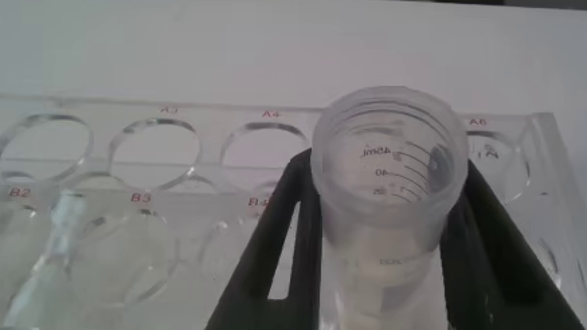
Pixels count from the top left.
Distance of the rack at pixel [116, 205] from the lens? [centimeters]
That's 20.6 cm.
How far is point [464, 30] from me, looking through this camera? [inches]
10.8 in or so.
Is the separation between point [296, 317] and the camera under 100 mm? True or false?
true
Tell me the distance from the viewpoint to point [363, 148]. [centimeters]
Its depth is about 11.7 cm.
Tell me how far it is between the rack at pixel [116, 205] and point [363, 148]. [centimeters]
About 13.5 cm apart.
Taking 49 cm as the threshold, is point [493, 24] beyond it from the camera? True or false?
false
